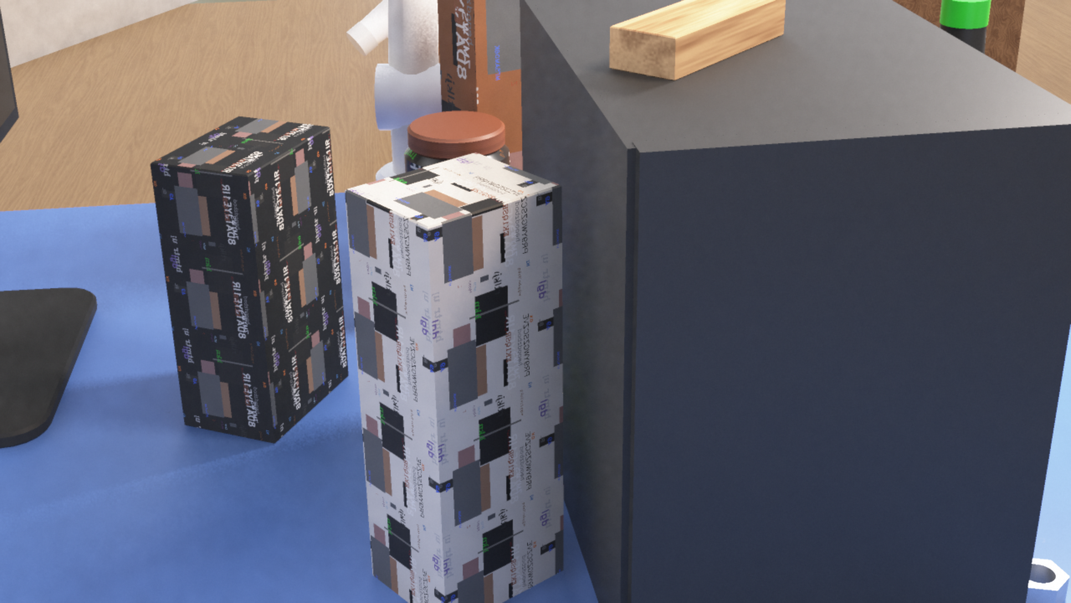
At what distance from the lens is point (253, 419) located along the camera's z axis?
2.840ft

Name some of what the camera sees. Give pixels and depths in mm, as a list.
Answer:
- box (253,275): 821 mm

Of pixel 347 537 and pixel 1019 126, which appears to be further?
pixel 347 537

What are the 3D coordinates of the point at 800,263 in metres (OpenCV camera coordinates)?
(0.110, -0.016, 0.596)

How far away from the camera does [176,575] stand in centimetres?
74.7

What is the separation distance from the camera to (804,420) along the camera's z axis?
62.9cm

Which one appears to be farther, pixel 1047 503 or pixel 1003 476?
pixel 1047 503

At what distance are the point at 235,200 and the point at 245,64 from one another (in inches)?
148.19

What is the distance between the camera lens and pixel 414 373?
0.65 meters

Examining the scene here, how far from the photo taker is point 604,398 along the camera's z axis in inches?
26.02

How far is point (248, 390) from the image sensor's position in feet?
2.81

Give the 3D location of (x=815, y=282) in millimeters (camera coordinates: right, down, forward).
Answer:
(118, -8, 601)

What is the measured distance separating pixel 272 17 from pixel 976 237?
4.62 meters

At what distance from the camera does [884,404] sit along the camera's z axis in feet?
2.08

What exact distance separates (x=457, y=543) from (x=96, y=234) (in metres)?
0.61

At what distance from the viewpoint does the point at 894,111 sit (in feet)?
2.00

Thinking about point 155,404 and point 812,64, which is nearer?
point 812,64

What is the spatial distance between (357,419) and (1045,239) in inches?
17.55
